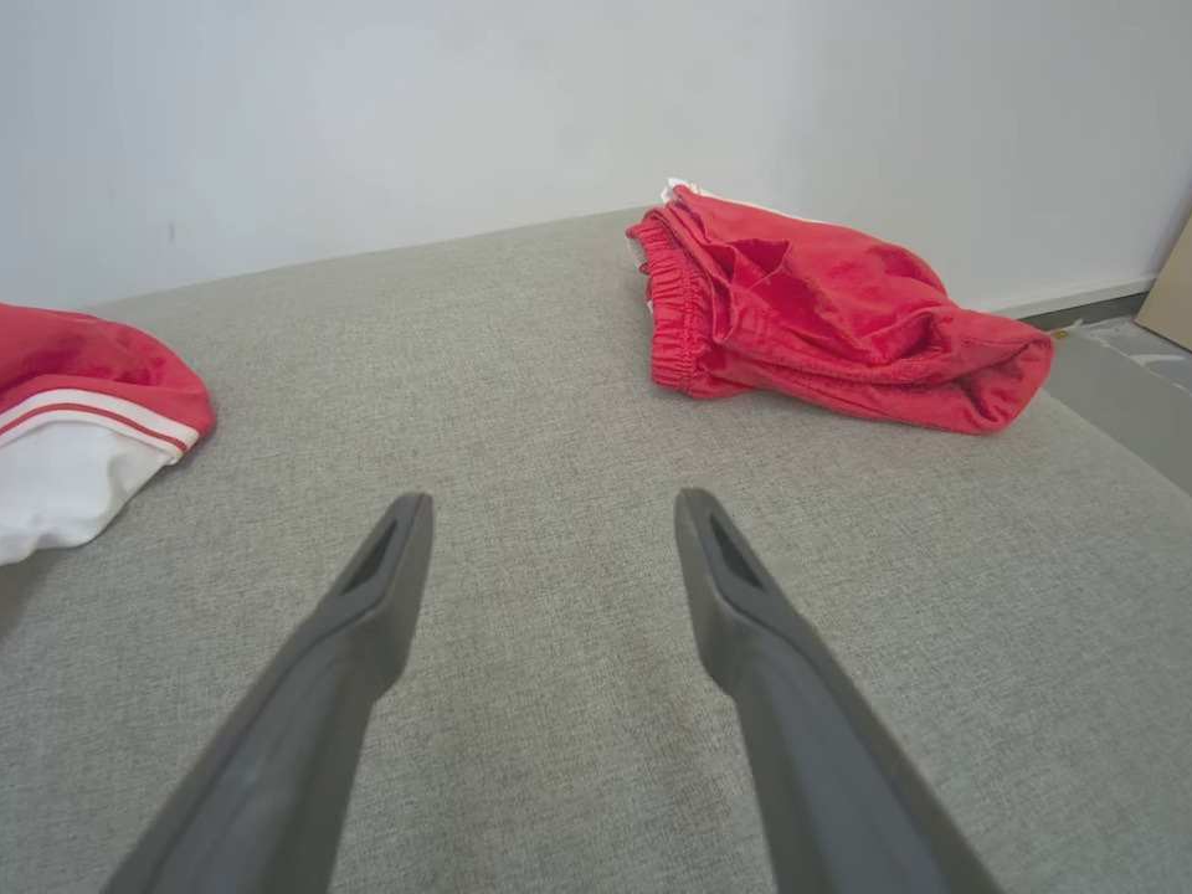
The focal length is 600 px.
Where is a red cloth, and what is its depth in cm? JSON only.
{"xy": [802, 312], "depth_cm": 23.8}
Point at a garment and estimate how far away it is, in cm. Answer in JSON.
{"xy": [41, 401], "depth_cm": 22.1}
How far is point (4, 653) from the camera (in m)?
0.18
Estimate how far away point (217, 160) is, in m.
0.49
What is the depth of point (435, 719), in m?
0.16
